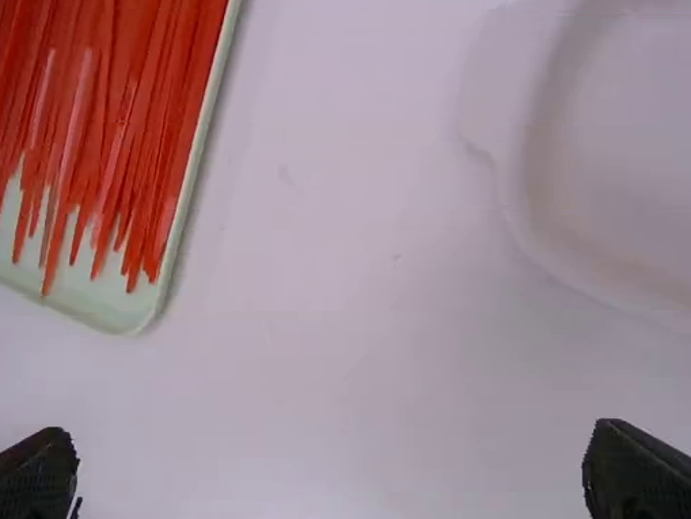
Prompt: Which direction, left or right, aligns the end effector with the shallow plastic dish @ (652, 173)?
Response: Confirmed: right.

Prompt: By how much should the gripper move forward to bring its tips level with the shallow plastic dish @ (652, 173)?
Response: Looks like 0.152m.

